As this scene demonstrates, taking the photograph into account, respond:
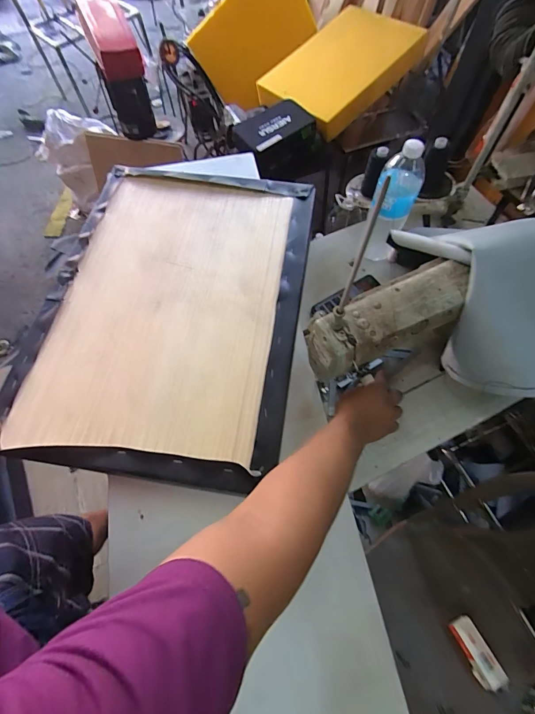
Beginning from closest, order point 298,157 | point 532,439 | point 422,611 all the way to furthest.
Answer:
point 422,611, point 532,439, point 298,157

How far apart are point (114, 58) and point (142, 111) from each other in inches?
6.93

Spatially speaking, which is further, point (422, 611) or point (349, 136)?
point (349, 136)

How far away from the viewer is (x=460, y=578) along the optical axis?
0.773 meters

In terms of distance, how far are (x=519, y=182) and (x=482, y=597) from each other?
101.5 centimetres

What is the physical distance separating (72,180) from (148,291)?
1698 millimetres

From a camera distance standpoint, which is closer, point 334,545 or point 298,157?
point 334,545

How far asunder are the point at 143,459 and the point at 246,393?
0.577 ft

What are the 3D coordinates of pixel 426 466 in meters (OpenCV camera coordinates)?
(0.395, 0.274, 0.837)

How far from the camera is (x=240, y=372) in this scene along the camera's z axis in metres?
0.531

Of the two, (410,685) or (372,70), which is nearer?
(410,685)

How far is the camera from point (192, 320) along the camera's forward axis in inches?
22.63

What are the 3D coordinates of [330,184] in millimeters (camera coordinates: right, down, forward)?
(334, -915, 1776)

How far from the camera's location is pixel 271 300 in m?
0.592

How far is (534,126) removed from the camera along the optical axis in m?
1.072

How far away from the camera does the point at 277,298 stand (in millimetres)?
595

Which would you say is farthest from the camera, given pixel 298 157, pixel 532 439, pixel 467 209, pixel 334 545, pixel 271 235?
pixel 298 157

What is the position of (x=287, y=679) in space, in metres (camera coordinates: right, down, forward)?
(0.029, 0.469, 0.487)

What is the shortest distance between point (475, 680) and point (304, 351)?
77.8 cm

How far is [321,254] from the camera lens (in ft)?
2.662

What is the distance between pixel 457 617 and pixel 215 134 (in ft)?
7.728

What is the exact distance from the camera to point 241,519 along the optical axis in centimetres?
32.2

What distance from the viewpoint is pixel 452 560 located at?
0.796 m
